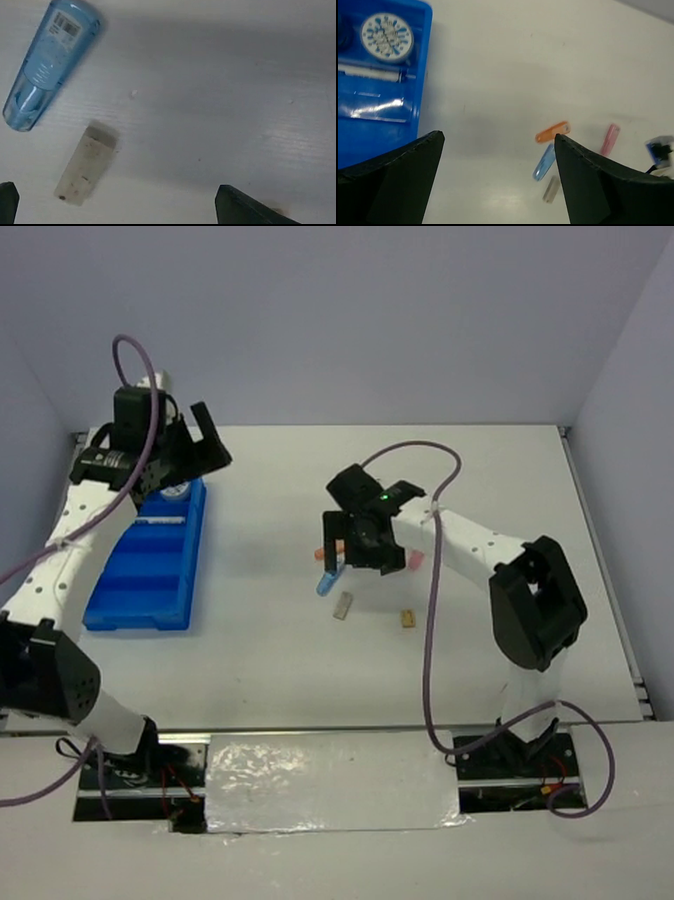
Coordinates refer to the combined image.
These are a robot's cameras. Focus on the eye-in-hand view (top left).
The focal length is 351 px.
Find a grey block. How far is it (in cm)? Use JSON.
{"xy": [86, 164], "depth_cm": 21.8}
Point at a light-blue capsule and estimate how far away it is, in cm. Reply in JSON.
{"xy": [50, 62], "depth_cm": 18.5}
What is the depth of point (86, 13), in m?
0.174
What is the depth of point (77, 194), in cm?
23.0
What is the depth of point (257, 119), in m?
0.198
